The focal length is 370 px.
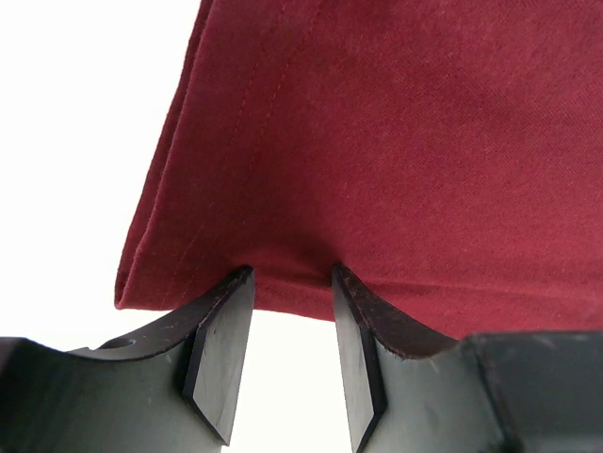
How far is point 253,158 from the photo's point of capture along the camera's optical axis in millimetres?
123

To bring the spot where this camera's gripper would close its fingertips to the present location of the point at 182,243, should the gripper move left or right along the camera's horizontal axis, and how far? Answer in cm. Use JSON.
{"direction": "left", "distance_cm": 4.0}

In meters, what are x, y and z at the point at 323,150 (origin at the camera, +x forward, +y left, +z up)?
(0.125, -0.007, 0.027)

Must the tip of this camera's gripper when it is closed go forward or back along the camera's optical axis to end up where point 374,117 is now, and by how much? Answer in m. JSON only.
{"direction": "back", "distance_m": 0.029}

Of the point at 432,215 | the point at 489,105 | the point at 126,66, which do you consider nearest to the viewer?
the point at 126,66

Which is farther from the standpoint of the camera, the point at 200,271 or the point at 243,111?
the point at 200,271

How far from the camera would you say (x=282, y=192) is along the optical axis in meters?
0.13

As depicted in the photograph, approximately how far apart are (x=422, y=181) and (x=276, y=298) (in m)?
0.08

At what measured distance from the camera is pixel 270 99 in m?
0.11

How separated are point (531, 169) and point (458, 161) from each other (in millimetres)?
30

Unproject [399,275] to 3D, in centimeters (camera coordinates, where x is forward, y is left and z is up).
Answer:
(15.9, -4.1, -1.9)

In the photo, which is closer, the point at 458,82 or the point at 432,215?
the point at 458,82

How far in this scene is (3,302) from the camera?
14.5 cm

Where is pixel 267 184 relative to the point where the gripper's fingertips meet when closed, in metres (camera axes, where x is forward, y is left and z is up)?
(-0.020, 0.007, 0.033)

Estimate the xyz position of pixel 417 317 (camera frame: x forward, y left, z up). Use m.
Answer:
(0.089, -0.028, -0.021)

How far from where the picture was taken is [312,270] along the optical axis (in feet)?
0.51

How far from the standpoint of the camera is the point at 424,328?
0.08 metres

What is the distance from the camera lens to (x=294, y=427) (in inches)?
10.34

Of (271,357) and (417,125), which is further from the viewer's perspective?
(271,357)

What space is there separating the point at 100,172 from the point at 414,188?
108mm

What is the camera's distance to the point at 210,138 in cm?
11.6

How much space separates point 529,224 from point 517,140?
0.04m

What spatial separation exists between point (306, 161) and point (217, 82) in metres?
0.04

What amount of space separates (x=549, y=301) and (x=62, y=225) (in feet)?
0.69

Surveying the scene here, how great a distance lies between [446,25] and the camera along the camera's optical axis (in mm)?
106

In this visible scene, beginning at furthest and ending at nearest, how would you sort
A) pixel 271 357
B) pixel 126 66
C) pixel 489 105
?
pixel 271 357 → pixel 489 105 → pixel 126 66

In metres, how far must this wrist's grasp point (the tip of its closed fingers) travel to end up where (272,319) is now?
0.04
